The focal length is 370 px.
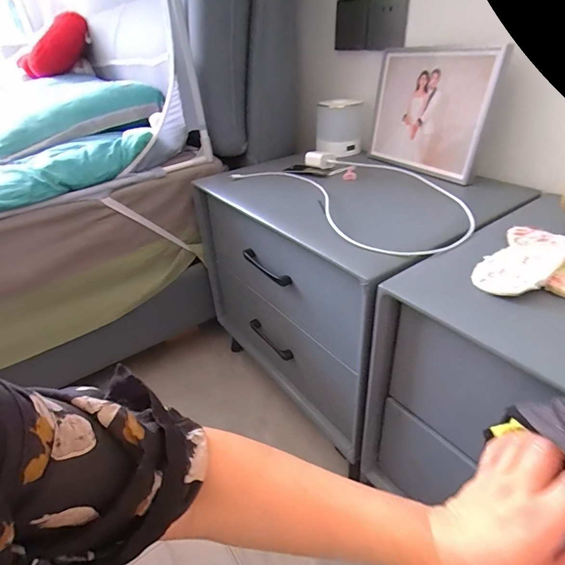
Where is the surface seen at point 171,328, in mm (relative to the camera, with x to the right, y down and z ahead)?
(-276, 115, 919)

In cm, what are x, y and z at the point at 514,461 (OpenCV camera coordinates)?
(18.0, 13.9, 28.7)

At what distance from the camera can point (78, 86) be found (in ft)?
4.753

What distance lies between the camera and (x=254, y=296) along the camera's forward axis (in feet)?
2.815

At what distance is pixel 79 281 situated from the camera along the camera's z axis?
74.7cm

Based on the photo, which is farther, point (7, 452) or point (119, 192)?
point (119, 192)

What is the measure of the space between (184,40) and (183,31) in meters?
0.018

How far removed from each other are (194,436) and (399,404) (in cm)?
29.4

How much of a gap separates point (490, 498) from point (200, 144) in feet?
2.654

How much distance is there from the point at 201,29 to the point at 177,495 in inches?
31.44

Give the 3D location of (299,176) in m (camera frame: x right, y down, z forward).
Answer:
(0.033, -0.202, 0.707)

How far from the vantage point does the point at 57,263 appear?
0.710 metres

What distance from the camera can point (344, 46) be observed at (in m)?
0.796

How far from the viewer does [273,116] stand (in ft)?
2.697

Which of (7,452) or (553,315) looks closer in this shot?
(7,452)

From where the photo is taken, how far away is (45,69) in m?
1.525

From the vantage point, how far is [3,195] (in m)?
0.642

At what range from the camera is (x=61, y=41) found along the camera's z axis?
4.632 ft

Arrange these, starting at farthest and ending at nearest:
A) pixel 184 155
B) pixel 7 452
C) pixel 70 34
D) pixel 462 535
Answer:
pixel 70 34 → pixel 184 155 → pixel 462 535 → pixel 7 452

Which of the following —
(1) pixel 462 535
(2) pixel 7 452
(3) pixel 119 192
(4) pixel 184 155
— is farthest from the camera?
(4) pixel 184 155

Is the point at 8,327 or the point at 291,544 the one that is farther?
the point at 8,327

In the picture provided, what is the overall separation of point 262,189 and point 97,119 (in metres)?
0.512

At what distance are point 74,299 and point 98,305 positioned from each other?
49 mm
